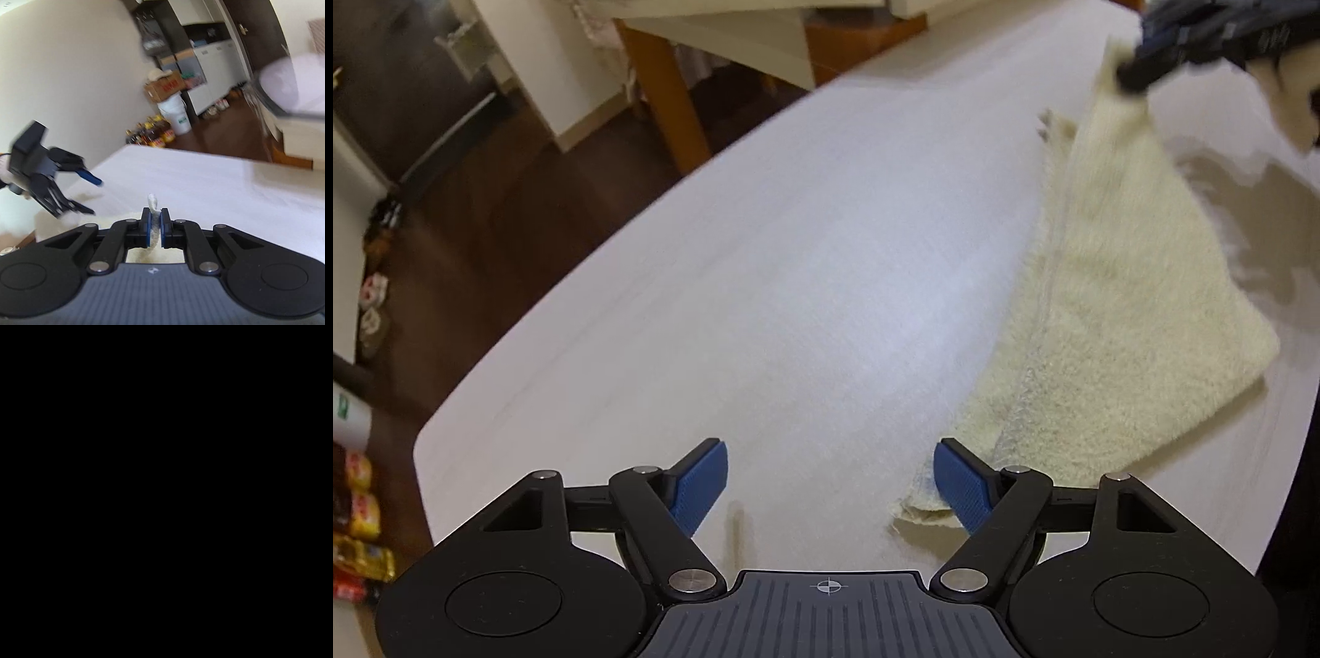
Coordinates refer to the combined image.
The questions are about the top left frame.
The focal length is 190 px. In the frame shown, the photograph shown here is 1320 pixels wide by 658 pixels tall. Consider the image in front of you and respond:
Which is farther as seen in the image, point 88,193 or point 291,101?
point 88,193

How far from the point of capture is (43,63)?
1.343m

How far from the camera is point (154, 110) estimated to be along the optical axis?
7.154 feet

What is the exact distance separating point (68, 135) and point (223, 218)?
179.2 centimetres

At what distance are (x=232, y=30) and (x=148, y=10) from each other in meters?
1.445

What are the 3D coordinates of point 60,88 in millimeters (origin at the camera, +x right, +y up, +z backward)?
(-984, 732, -1515)

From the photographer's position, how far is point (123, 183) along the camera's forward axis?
0.378 m

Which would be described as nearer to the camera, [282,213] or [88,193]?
[282,213]

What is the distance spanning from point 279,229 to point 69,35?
7.161ft

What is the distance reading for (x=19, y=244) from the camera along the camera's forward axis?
141.7 cm

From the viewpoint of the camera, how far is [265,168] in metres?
0.243

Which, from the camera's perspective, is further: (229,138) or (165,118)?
(165,118)

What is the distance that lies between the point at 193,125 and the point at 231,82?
106.2 cm

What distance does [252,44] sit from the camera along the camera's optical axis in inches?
93.40

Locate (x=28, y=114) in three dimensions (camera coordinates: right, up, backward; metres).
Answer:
(-1.250, 0.467, -1.372)

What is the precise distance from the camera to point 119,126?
1962 mm

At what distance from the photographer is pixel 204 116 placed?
223.8 cm

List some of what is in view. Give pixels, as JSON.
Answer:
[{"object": "fabric", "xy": [153, 225]}]
